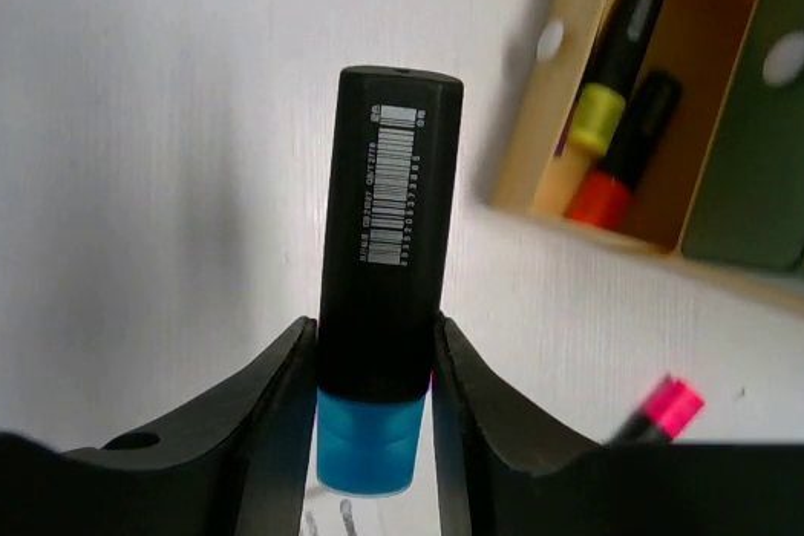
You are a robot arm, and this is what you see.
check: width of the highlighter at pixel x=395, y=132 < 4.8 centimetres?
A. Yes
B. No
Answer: A
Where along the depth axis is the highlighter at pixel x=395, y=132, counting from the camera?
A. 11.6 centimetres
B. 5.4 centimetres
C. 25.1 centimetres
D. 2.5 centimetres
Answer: A
